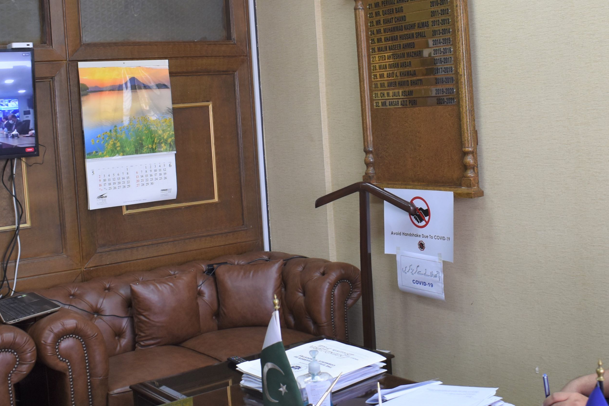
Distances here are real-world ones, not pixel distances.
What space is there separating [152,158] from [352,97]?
114 centimetres

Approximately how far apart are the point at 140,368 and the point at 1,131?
132cm

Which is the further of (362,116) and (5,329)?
(362,116)

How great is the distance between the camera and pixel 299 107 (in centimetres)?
457

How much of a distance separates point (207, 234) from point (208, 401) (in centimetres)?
227

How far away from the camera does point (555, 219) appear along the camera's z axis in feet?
10.8

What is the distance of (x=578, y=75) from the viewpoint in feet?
10.2

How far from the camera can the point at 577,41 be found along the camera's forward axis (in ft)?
10.2

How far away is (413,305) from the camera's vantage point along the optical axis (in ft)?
13.2

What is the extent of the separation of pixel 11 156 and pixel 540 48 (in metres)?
2.51

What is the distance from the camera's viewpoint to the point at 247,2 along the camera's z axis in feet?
15.8

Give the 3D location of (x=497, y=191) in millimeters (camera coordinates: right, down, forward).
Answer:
(823, -52, 3520)

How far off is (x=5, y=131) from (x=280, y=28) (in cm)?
156

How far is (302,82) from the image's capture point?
177 inches

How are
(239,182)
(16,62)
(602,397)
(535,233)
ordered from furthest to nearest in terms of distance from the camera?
(239,182)
(16,62)
(535,233)
(602,397)

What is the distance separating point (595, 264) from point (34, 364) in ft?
7.85

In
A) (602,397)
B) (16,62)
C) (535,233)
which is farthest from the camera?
(16,62)

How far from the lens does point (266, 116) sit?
4.86m

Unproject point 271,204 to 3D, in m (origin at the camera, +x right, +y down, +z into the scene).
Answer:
(-0.19, 0.01, 4.89)

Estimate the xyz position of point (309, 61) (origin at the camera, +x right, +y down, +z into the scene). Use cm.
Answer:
(3, -76, 443)

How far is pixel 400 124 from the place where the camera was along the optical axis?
3854 mm

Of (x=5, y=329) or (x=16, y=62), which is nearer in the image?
(x=5, y=329)

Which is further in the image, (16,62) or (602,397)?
(16,62)
